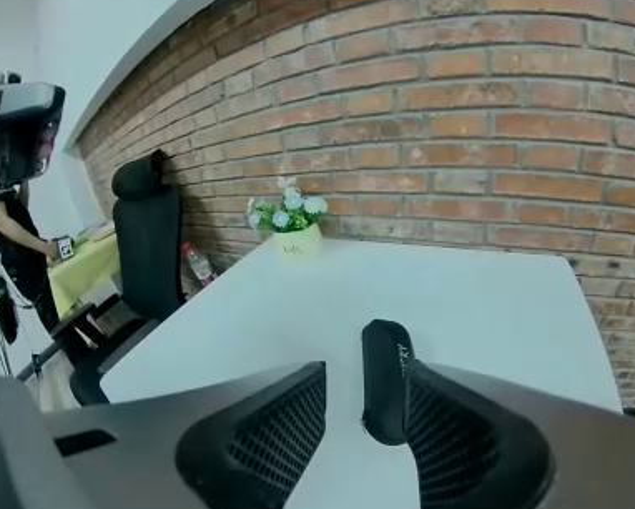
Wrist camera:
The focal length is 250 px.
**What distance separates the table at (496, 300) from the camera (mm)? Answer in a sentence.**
From the lens, the table at (496, 300) is about 375 mm away.

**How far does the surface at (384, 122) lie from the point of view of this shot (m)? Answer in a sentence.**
The surface at (384, 122) lies at roughly 0.478 m from the camera.

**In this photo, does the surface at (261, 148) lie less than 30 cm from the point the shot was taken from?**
no

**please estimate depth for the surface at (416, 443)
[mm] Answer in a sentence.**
The camera sees the surface at (416, 443) at a depth of 91 mm.

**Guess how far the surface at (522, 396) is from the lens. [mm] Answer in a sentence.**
The distance from the camera to the surface at (522, 396) is 58 mm.

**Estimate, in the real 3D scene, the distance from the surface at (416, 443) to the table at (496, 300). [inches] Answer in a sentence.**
A straight line from the surface at (416, 443) to the table at (496, 300) would be 15.5 in long.

